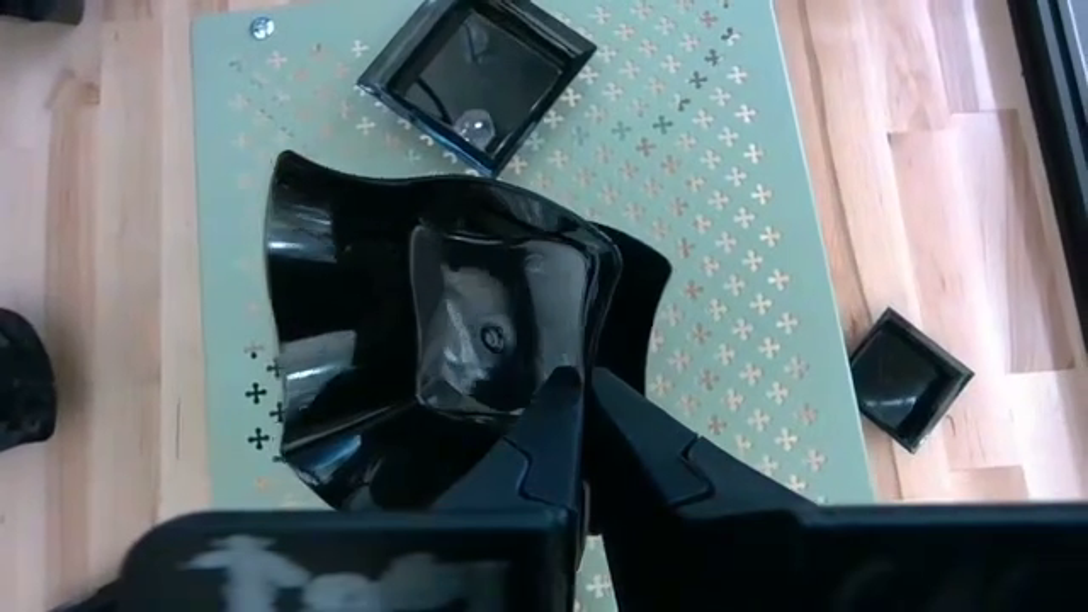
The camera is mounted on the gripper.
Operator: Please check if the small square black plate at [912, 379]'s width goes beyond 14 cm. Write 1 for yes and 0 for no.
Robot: 0
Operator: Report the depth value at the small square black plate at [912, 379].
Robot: 33.2 cm.
